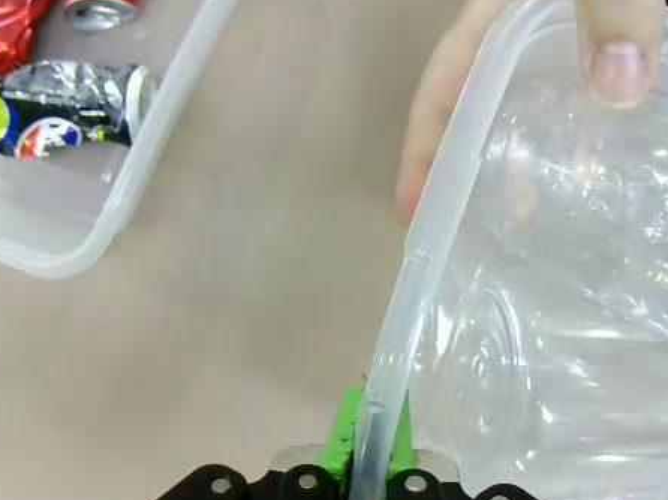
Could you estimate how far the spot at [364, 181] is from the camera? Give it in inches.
The camera is 13.8 in from the spot at [364, 181].

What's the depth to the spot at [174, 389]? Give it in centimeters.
34.9 cm from the camera.

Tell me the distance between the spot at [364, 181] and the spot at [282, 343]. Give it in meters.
I get 0.118 m.

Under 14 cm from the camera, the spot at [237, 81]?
No

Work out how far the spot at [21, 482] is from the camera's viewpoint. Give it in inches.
The depth is 13.6 in.

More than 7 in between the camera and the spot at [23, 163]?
Yes

